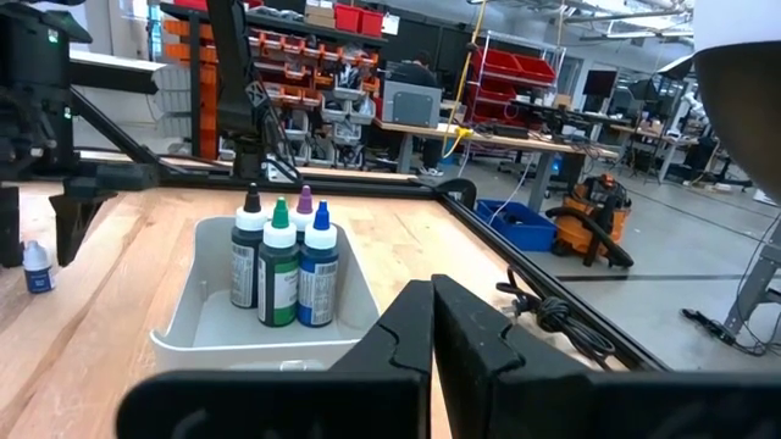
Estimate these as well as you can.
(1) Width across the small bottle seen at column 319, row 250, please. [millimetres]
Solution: 31 millimetres, roughly.
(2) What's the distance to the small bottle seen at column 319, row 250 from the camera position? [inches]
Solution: 13.2 inches or so.
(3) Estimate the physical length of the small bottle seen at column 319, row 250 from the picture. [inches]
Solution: Around 4.6 inches, longest side.
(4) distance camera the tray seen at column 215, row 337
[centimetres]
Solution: Depth: 33.7 centimetres.
